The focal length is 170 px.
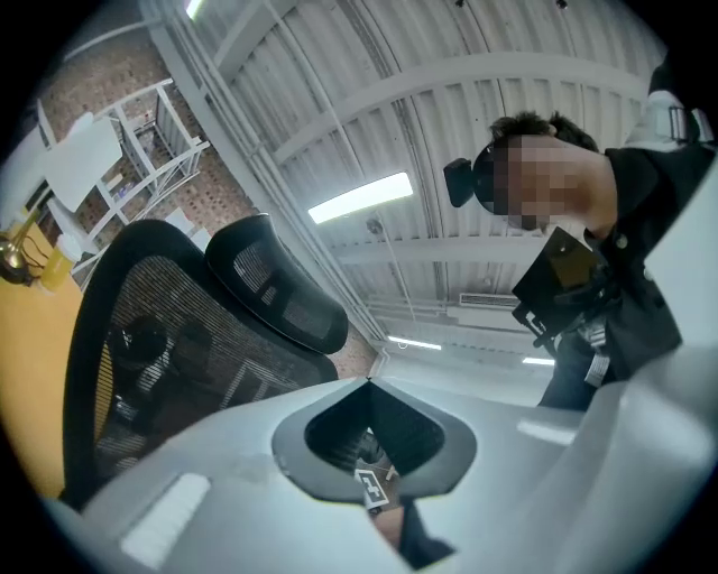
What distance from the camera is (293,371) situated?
32.8 cm

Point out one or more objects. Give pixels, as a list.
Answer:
- chair (169, 338)

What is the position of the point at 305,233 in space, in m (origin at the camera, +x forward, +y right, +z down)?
(2.303, -0.816, -0.813)

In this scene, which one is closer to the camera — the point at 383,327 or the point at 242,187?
the point at 242,187

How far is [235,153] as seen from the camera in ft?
4.994

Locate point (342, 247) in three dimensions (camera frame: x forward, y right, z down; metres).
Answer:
(2.783, -0.333, -0.723)

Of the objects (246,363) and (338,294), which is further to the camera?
(338,294)

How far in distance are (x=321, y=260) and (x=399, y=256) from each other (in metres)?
1.219

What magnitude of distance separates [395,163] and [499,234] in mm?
1384

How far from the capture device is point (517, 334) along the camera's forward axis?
221.6 cm

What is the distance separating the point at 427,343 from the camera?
122.95 inches

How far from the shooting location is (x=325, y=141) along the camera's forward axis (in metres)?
1.514

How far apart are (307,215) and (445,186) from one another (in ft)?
5.749

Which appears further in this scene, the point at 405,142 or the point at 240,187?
the point at 240,187

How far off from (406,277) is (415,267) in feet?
0.932

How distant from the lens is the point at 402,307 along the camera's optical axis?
10.358 feet

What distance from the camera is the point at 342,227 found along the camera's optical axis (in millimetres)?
2459

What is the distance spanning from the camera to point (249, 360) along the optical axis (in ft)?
0.807
